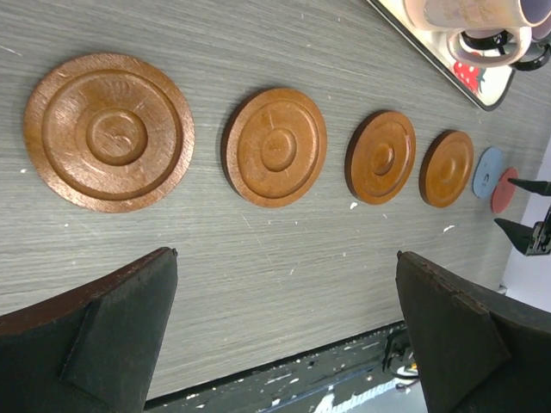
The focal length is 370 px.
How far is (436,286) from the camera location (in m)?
0.105

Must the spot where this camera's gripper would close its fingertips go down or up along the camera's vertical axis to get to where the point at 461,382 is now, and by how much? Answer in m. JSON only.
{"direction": "down", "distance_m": 0.025}

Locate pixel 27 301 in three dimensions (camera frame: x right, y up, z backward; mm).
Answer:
(-177, -68, -270)

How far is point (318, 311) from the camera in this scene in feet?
1.496

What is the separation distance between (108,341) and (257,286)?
29.9 centimetres

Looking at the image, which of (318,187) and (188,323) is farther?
(318,187)

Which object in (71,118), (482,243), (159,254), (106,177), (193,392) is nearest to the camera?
(159,254)

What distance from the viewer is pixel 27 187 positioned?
0.250 m

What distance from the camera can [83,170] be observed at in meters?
0.258

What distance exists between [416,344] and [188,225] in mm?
237

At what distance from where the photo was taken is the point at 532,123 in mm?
632

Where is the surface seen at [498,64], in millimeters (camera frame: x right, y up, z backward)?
(234, 150, -379)

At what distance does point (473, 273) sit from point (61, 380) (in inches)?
29.06

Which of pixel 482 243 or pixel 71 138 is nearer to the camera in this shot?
pixel 71 138

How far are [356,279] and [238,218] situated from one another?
21.0 cm

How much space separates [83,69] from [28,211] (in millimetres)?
101

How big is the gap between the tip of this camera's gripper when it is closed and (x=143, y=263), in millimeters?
54

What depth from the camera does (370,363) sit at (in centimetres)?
56.1

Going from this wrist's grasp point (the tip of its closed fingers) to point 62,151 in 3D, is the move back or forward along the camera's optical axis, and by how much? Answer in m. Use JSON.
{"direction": "forward", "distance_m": 0.097}

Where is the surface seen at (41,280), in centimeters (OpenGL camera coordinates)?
(-16.7, -5.3, -27.2)

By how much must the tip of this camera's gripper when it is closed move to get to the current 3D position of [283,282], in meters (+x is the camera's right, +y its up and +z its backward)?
(0.005, -0.065, -0.259)

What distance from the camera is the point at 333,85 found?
36.5 centimetres

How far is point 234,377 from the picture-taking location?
0.411 meters

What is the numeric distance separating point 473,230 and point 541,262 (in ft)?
0.750

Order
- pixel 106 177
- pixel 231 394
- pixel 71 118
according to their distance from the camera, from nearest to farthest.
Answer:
1. pixel 71 118
2. pixel 106 177
3. pixel 231 394

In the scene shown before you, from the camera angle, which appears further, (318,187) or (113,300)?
(318,187)

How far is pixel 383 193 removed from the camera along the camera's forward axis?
44.3 centimetres
